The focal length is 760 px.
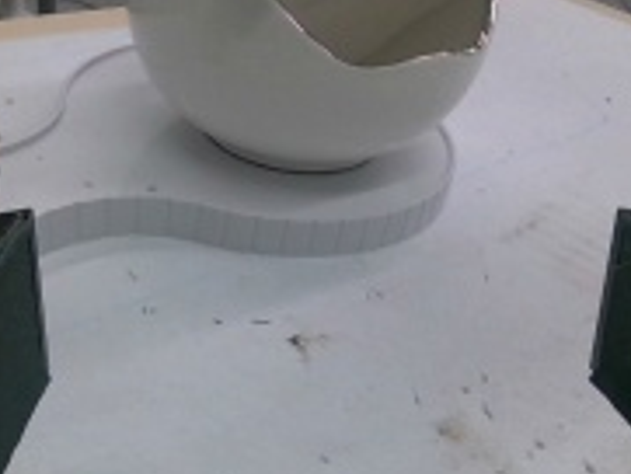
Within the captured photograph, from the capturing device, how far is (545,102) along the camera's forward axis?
0.440 m

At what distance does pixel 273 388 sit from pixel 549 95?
307mm

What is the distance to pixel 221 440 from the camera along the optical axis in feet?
0.640

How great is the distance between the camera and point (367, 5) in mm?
300

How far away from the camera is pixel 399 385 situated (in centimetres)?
22.6

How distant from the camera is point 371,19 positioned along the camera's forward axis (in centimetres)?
30.5

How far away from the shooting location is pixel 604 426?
0.229 m

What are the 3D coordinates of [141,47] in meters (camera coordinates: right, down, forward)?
(-0.062, -0.068, 0.266)

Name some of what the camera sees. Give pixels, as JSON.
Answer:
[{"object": "bowl", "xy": [318, 22]}]

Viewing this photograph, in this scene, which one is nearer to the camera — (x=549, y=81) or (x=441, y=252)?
(x=441, y=252)

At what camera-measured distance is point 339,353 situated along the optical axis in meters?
0.232

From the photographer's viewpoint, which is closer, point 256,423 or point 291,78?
point 256,423

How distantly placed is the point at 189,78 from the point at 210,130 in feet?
0.075

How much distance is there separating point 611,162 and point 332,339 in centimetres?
22.0

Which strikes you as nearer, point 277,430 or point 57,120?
point 277,430

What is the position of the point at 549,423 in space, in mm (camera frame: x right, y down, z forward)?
(67, 54, 225)

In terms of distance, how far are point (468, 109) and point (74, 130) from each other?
21.6 centimetres

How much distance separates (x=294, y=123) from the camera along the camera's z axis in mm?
253
